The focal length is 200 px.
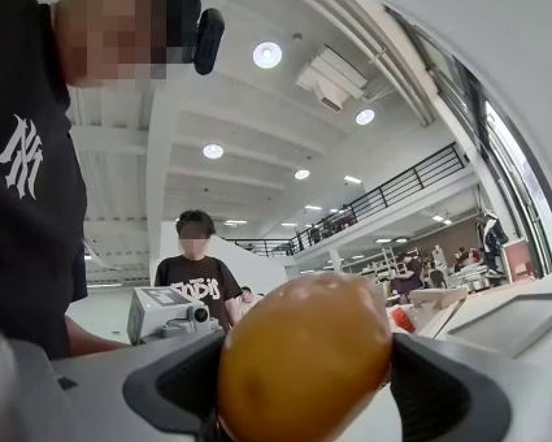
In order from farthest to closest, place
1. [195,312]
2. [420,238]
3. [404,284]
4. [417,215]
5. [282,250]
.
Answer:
[282,250]
[420,238]
[417,215]
[404,284]
[195,312]

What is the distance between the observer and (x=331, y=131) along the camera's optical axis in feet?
15.884

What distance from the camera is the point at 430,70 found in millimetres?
2427

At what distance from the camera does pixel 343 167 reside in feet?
17.281

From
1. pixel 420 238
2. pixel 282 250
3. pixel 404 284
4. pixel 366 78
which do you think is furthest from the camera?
pixel 282 250

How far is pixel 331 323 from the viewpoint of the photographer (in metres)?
0.077

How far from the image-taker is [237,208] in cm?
683.7

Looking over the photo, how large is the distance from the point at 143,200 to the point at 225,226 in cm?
467.3

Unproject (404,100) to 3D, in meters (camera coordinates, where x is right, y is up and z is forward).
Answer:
(3.117, 3.128, 3.922)

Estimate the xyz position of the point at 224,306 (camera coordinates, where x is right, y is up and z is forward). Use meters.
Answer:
(-0.305, -0.479, 1.056)

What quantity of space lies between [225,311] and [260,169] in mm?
4947

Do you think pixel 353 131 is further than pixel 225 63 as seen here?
Yes

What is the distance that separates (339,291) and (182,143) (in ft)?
16.520

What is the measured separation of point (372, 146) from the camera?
15.564ft

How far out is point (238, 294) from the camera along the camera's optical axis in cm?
111.2

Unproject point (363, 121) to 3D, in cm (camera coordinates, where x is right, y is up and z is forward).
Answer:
(201.5, 243.2, 417.6)

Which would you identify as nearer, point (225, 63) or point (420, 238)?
point (225, 63)

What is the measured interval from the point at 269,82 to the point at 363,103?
2.298m

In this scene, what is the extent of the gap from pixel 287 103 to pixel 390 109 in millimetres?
2687

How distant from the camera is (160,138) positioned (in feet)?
4.590

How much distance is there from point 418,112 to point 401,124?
0.656 m

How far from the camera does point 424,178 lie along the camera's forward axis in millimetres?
3807

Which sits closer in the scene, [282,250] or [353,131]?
[353,131]
